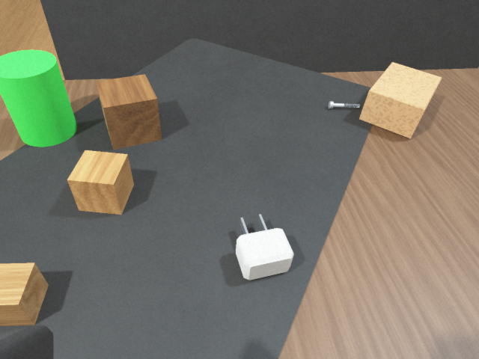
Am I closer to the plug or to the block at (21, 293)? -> The fingertips lie closer to one of the plug and the block at (21, 293): the plug.
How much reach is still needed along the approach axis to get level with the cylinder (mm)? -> Moving straight along its axis, the tool tip reaches the level of the cylinder after 180 millimetres.
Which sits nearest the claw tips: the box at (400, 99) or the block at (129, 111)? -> From the fingertips, the nearer of the box at (400, 99) and the block at (129, 111) is the block.
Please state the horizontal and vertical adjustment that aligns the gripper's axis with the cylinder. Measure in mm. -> You point straight at the cylinder after moving 154 millimetres to the left and 99 millimetres up.
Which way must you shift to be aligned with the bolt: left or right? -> Horizontally, the bolt is offset from the gripper to the right.
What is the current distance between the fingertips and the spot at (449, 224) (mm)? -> The Euclidean distance from the gripper fingertips to the spot at (449, 224) is 225 millimetres.
